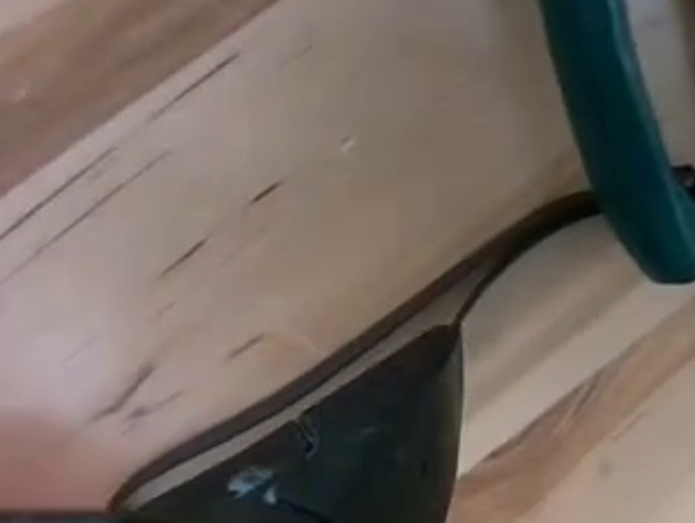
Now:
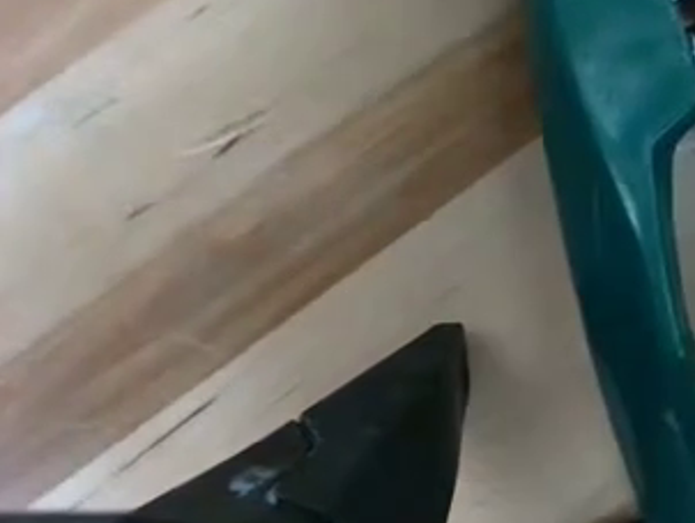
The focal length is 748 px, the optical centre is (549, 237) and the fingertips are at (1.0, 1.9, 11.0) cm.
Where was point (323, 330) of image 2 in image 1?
out of view
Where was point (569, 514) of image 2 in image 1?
[534, 175]
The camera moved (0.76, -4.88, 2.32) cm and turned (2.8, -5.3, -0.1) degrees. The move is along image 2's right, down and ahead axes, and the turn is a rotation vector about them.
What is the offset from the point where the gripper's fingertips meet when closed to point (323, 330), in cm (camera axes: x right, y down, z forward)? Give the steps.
Same point in image 1: out of view, so can't triangulate
Estimated depth ≈ 11.1 cm
Right of the camera = (x − centre x) × depth ÷ focal length = (323 − 549) × 11.1 ÷ 748 = -3.4 cm
Down from the camera = (y − centre y) × depth ÷ focal length = (330 − 237) × 11.1 ÷ 748 = 1.4 cm
Offset = (right, down, depth) − fingertips = (-3.4, 1.4, 11.1) − (1.0, 1.9, 11.0) = (-4.4, -0.5, 0.1) cm
Between the fingers? maybe
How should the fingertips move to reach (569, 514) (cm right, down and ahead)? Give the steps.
Same point in image 1: (534, 175)
Lens distortion: small
Without the rotation = (534, 175) rotated by (-2.8, 5.3, 0.1) degrees = (603, 212)
Parallax in y = 212 − 514 = -302 px
Pixels from centre = 212 − 237 = -25 px
Depth = (focal length × move down − pixels from centre × move ahead) ÷ parallax = (748 × (-4.88) − (-25) × 2.32) ÷ (-302) = (-3650.24 − (-58)) ÷ (-302) = -3592.24 ÷ (-302) = 11.9 cm
Right of the camera = (x − centre x) × depth ÷ focal length = (569 − 549) × 11.9 ÷ 748 = 0.3 cm
Down from the camera = (y − centre y) × depth ÷ focal length = (514 − 237) × 11.9 ÷ 748 = 4.4 cm
Offset = (right, down, depth) − fingertips = (0.3, 4.4, 11.9) − (1.0, 1.9, 11.0) = (-0.7, 2.5, 0.9) cm
Between the fingers? no
